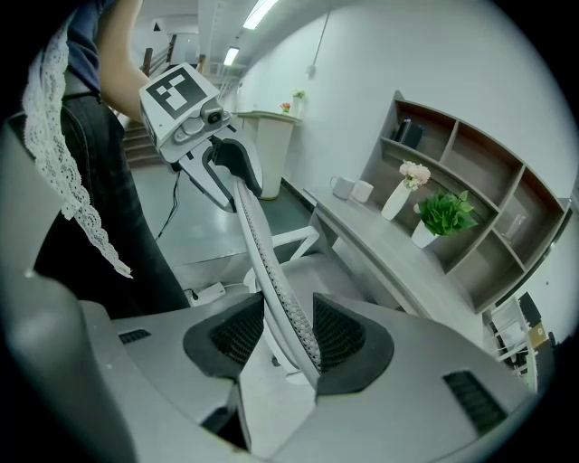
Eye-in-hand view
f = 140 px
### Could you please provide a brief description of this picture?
This is a wide-angle indoor view of gripper jaws around a long, pale object, with a person in dark trousers to the left and a desk with shelving to the right.

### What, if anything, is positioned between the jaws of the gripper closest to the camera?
A long, narrow, pale object with a textured strip along it is between the jaws.

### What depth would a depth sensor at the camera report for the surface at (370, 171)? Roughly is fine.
65 cm

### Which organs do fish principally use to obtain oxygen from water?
Their gills.

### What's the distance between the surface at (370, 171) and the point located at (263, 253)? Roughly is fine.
78 cm

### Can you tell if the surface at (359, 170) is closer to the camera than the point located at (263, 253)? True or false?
false

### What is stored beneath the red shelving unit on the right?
The shelving unit is not red but greyish-brown, and it stands on a desk.

